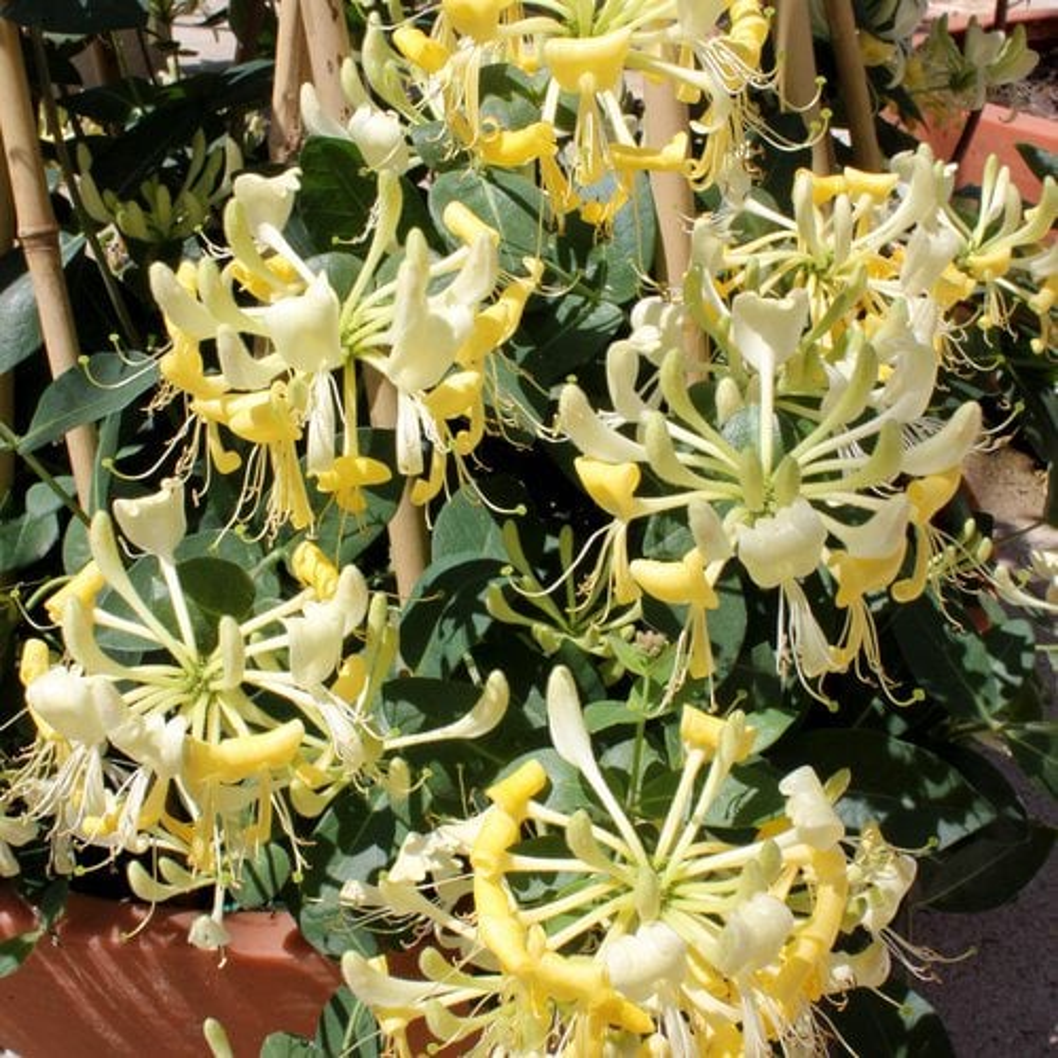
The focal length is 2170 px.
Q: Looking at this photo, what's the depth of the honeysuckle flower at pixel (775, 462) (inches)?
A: 17.0
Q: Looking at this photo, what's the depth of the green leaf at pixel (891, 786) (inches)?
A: 20.1
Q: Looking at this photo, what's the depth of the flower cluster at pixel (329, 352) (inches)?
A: 16.9
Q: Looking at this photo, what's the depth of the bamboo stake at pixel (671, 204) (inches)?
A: 19.9
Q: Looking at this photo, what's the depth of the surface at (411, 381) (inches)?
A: 16.8
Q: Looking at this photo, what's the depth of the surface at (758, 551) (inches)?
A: 16.0
